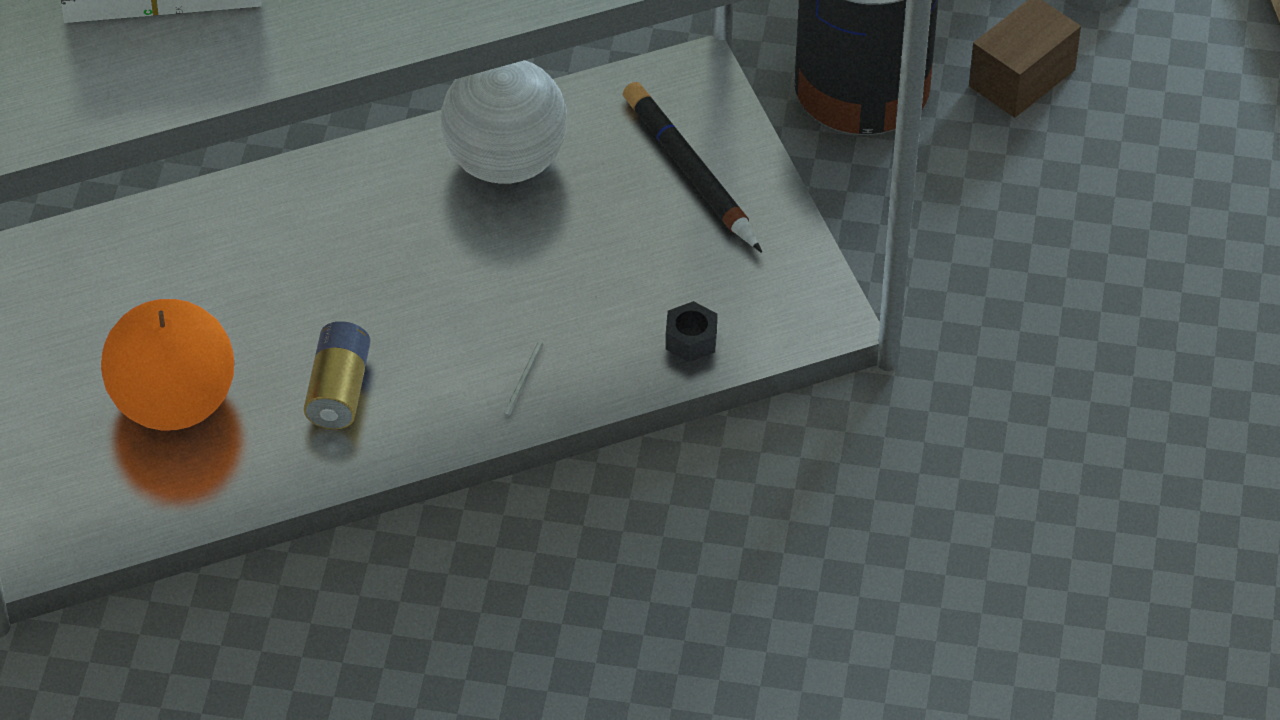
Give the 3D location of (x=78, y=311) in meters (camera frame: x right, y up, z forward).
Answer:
(-0.289, 0.025, 2.085)

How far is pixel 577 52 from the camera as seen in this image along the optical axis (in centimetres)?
222.7

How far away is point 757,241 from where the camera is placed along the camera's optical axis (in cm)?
210.9

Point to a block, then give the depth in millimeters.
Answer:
[1024,56], 2180 millimeters

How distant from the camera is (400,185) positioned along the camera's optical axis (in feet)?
7.024

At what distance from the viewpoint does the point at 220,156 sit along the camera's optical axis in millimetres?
2177

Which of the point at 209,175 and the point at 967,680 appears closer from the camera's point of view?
the point at 967,680

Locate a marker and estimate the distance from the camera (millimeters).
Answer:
[690, 163], 2137 millimeters

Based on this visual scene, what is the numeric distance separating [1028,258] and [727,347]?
0.585ft

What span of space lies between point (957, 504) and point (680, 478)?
140mm

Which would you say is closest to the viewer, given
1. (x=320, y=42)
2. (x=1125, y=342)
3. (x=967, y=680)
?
(x=320, y=42)

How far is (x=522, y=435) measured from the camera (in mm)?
2036

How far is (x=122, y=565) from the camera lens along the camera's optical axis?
78.09 inches

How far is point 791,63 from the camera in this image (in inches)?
87.51

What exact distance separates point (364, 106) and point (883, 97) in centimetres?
28.3

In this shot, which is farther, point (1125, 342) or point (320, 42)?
point (1125, 342)

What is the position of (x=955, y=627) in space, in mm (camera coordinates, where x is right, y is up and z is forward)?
(155, -131, 1985)

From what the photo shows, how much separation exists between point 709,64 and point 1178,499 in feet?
1.200

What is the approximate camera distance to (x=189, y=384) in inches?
78.59
